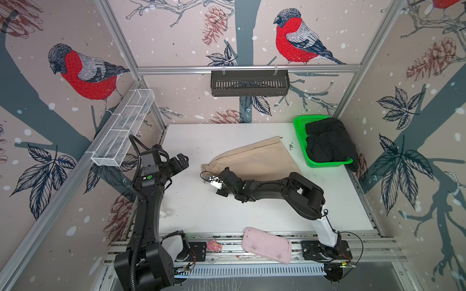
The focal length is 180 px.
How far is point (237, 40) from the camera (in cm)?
86.8
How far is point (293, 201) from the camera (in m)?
0.51
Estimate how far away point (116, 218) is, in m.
0.80
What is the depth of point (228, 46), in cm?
89.0
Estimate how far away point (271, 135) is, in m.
1.17
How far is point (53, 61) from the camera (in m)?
0.55
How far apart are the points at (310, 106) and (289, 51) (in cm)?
41.3
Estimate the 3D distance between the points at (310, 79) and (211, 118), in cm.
67.4
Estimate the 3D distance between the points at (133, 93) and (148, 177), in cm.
53.9
